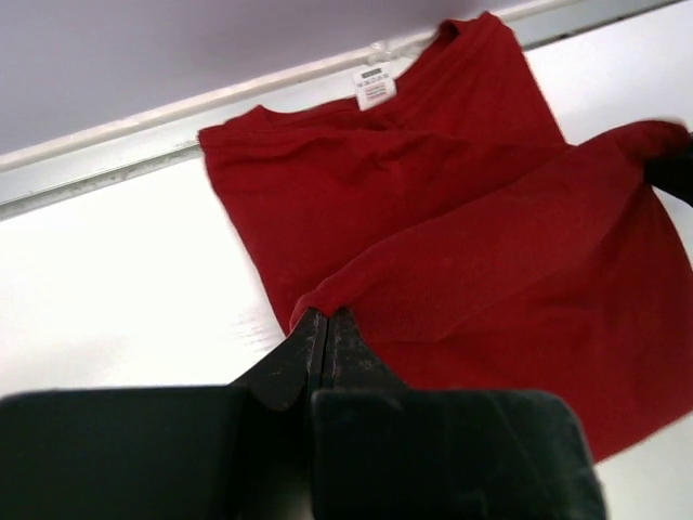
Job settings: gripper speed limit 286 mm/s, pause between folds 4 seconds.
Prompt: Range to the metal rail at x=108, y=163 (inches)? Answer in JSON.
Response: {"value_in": 10.0}

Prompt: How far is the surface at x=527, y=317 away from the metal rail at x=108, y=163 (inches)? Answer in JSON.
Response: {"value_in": 10.3}

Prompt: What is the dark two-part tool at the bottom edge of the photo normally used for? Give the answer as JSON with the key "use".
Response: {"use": "gripping and moving objects"}

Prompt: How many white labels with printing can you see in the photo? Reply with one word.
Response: One

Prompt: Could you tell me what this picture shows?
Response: A red garment with a white tag lies partly folded on a white surface while dark gripper jaws hold part of its fabric.

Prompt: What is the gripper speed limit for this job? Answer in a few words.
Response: 286 mm/s

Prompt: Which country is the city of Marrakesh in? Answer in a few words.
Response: Morocco

